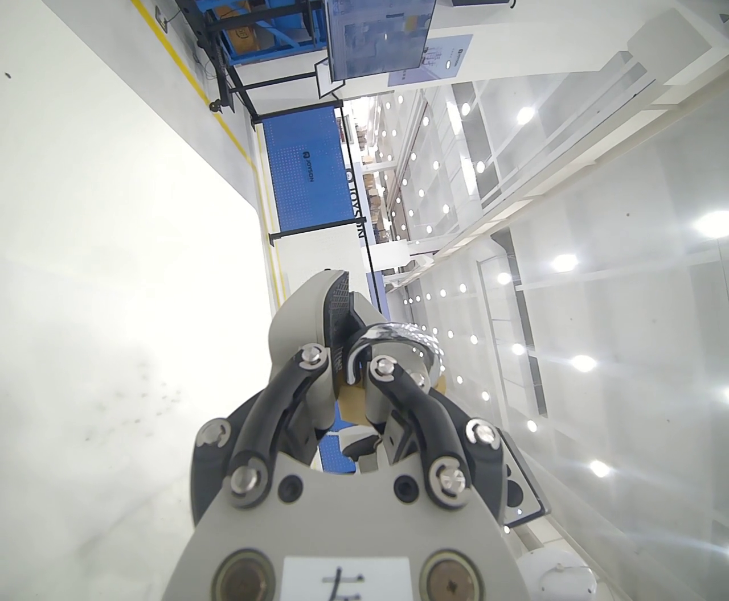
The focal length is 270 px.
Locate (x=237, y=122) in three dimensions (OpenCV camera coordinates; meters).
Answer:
(-1.186, -1.818, 2.694)

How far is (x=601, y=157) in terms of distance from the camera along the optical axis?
328.4cm

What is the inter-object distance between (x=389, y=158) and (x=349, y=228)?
5.315 meters

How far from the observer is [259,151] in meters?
3.280

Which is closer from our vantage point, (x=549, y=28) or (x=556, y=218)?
(x=549, y=28)

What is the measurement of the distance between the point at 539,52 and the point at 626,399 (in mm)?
4365

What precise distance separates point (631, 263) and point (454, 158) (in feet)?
12.823

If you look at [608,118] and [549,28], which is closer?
[549,28]

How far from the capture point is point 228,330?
46.2cm

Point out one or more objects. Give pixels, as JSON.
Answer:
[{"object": "silver shackle", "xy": [398, 336]}]

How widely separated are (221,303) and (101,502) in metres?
0.299

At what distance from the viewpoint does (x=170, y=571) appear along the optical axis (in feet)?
0.822

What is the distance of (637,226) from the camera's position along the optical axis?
9.962 feet

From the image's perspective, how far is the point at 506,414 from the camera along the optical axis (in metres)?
5.738

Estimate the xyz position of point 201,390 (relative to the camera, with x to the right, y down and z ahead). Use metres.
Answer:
(-0.206, 0.121, 0.361)

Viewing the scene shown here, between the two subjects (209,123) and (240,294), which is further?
(209,123)

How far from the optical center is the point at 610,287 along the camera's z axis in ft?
11.319

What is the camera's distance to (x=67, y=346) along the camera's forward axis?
0.194 metres
